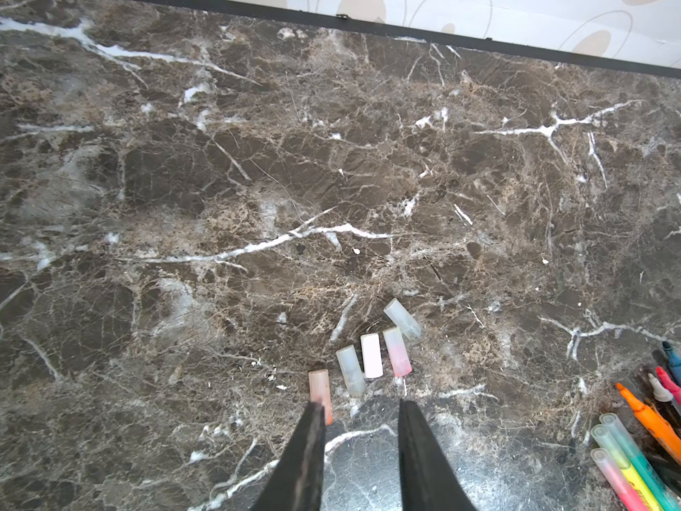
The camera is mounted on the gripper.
Which of these is closer to the viewer: the spot at (600, 235) or the loose pen caps at (372, 357)?
The loose pen caps at (372, 357) sits closer.
Calculate the distance from the loose pen caps at (372, 357) to the spot at (321, 336).
It's about 4.5 centimeters.
I want to know how far the spot at (121, 304) is from the spot at (231, 395).
About 10.2 centimeters.
